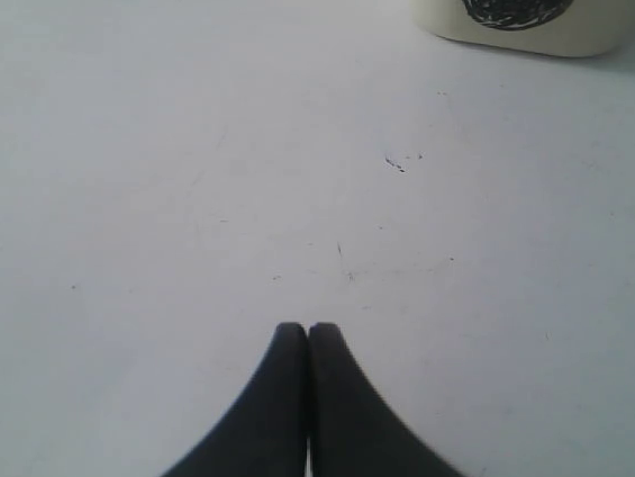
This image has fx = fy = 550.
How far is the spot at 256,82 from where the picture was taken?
about 36.2 cm
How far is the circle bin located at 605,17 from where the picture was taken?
about 35.2 cm
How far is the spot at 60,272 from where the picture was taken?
about 25.6 cm
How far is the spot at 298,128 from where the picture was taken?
about 33.2 cm
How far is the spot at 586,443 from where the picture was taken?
about 21.6 cm
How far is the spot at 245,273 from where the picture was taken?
about 26.0 cm
